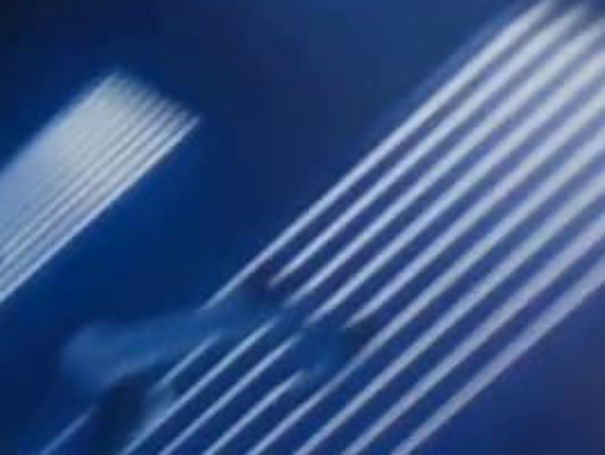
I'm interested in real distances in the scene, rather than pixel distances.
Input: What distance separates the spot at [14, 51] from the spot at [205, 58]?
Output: Around 3 cm.
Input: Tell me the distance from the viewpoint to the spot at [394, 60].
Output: Around 24 cm.
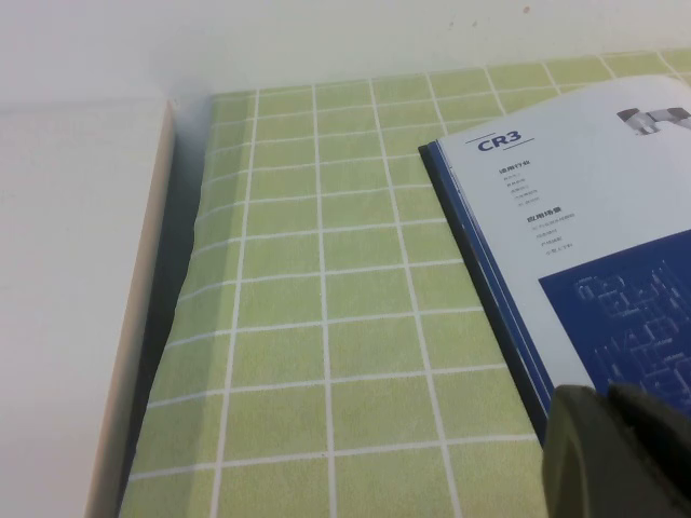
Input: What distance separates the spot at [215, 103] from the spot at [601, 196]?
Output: Around 33 cm.
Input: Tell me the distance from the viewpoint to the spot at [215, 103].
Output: Around 56 cm.
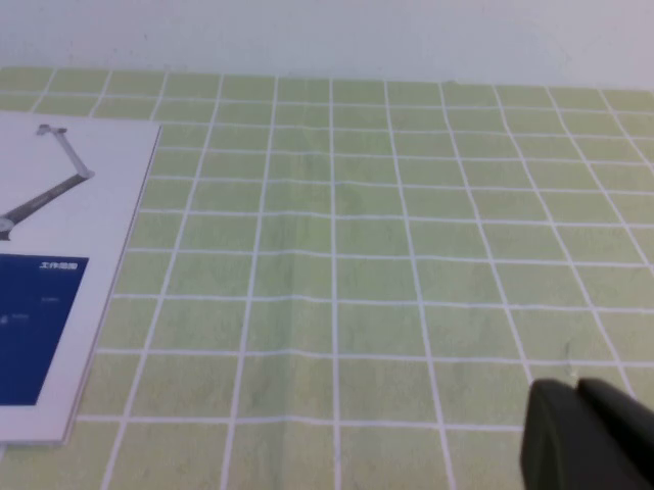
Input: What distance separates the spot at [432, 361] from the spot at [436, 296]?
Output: Around 5 cm.
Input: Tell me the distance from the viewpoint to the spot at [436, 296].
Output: Around 35 cm.
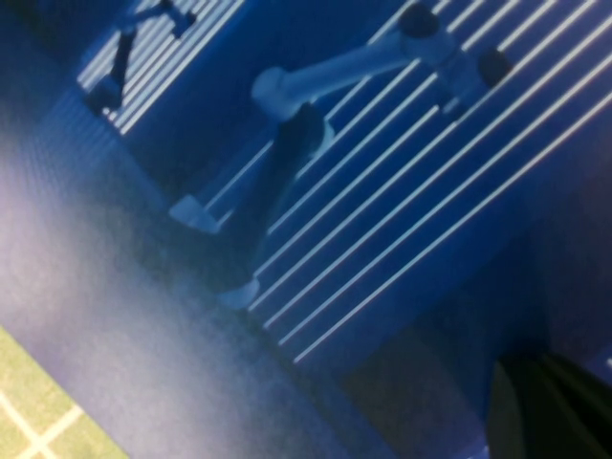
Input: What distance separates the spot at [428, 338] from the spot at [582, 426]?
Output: Around 4 cm.
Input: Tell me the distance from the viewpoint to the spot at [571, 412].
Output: Around 9 cm.
